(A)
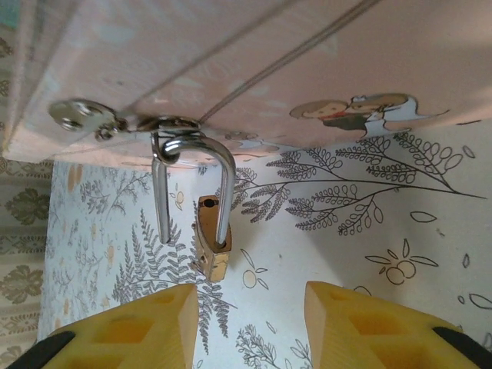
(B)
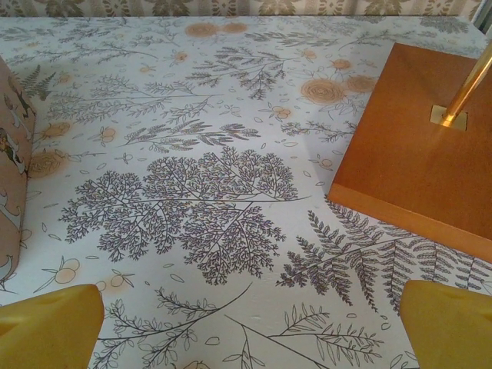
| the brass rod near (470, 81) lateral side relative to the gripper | right |
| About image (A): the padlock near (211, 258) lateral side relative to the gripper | left |
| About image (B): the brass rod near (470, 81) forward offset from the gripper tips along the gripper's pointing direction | 0.144 m |
